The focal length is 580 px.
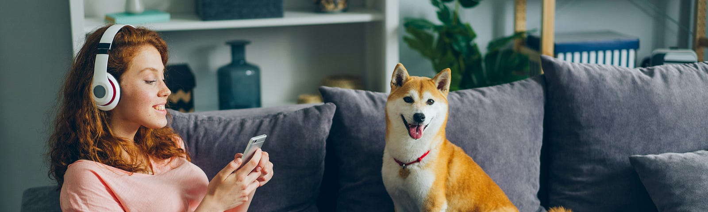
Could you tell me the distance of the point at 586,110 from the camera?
1.46 metres

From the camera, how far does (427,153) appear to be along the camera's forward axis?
118 cm

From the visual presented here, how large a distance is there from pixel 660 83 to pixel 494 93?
1.37 feet

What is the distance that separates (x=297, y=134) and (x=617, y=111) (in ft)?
2.61

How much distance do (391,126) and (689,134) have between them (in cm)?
81

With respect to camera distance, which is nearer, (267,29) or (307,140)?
(307,140)

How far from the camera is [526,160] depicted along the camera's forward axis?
4.75 ft

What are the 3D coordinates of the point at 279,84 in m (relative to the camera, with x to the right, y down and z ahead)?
(-0.31, -0.09, 2.40)

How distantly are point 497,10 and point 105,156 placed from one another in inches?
74.7

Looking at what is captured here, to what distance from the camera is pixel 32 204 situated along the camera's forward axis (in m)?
1.40

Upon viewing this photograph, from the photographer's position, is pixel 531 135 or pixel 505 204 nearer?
pixel 505 204

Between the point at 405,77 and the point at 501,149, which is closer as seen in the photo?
the point at 405,77

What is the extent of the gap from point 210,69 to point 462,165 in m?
1.39

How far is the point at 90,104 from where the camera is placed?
1056 millimetres

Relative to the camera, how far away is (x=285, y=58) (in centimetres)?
238

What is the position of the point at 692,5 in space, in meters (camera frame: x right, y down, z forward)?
(1.54, -0.46, 2.64)

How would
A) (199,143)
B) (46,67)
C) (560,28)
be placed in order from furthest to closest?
(560,28) > (46,67) > (199,143)

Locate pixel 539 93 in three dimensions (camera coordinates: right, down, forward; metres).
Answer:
(0.48, -0.03, 1.52)

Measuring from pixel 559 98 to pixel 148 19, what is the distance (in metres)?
1.31

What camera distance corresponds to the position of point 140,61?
1.08 m

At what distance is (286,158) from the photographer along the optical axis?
1370 mm

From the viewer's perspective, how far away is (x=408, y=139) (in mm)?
1161

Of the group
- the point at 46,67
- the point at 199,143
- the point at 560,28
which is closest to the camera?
the point at 199,143
